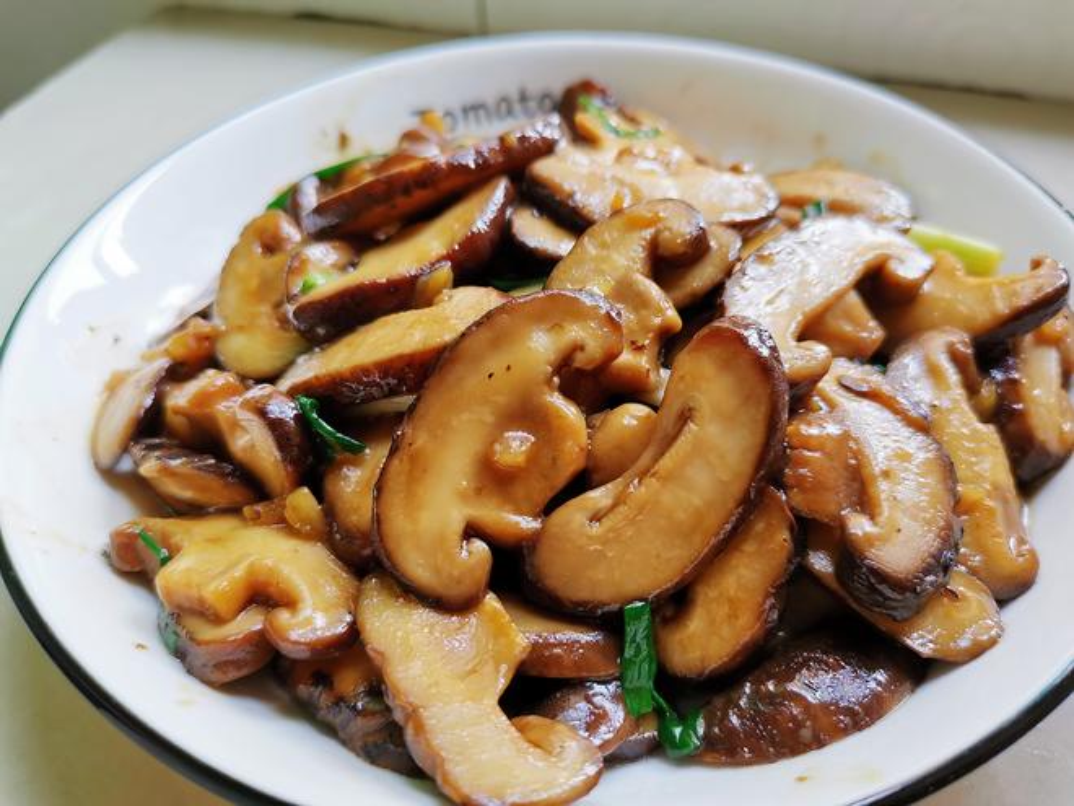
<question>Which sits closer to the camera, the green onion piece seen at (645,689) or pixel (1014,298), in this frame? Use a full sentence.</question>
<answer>From the camera's viewpoint, the closer of the green onion piece seen at (645,689) and pixel (1014,298) is the green onion piece seen at (645,689).</answer>
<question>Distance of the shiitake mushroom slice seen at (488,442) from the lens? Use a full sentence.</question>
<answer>The camera is separated from the shiitake mushroom slice seen at (488,442) by 24.5cm.</answer>
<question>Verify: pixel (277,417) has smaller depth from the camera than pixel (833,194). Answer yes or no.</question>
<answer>yes</answer>
